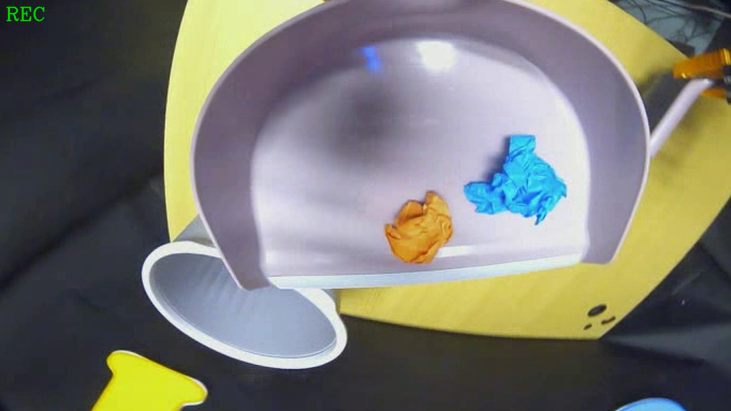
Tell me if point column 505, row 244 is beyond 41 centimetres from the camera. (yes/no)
No.

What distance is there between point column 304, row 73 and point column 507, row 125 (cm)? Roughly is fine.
10 centimetres.

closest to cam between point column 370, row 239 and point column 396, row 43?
Point column 396, row 43.

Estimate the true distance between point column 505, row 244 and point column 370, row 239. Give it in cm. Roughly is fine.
7 centimetres.

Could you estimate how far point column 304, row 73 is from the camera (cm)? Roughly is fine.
14 centimetres.

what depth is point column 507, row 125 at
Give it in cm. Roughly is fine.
15 centimetres.

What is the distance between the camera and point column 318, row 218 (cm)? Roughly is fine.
17 centimetres.

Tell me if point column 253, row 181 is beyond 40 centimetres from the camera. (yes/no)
No.

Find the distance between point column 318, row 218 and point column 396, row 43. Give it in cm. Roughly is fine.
10 centimetres.

